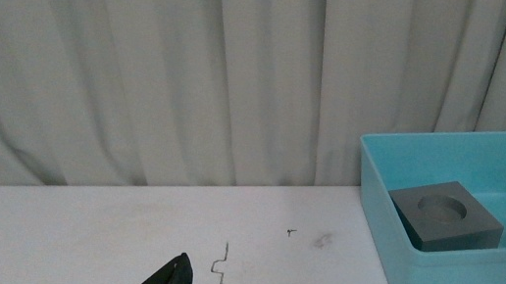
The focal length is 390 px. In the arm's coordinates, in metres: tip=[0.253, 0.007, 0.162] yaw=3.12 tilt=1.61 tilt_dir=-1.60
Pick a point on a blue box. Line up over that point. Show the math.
Blue box: pixel (416, 279)
Going straight down, the gripper lands: below the image
Error right in the image ≈ 0.096 m
Error up in the image ≈ 0.187 m
Image right, in the arm's axes = (cos(yaw), sin(yaw)) = (cos(3.12), sin(3.12)) = (-1.000, 0.022)
Image up, in the arm's axes = (-sin(yaw), cos(yaw)) = (-0.022, -1.000)
Move = error right · image right + error up · image up = 0.096 · (-1.000, 0.022) + 0.187 · (-0.022, -1.000) = (-0.100, -0.185) m
New position = tip + move = (0.253, 0.007) + (-0.100, -0.185) = (0.153, -0.178) m
Length of the move = √((-0.100)² + (-0.185)²) = 0.210 m
Lined up before moving (within 0.02 m)? 0.210 ≥ 0.02, so no
